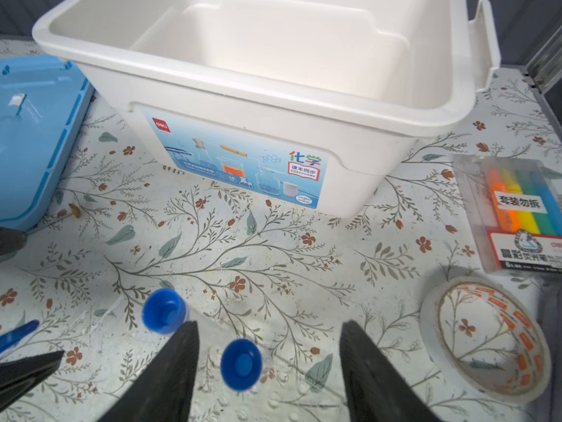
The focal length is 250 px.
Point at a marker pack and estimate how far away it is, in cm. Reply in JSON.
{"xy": [523, 213], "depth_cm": 27.6}
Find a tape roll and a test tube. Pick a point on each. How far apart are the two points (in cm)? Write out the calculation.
Tape roll: pixel (487, 338), depth: about 23.3 cm
Test tube: pixel (240, 363), depth: about 9.5 cm
Gap in the image plane: about 22.4 cm
Depth gap = 23.3 - 9.5 = 13.8 cm
Total distance = sqrt(gap in the image plane^2 + depth gap^2) = sqrt(22.4^2 + 13.8^2) = 26.3 cm
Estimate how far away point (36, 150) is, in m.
0.358
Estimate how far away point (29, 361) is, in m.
0.136
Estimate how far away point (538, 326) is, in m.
0.216
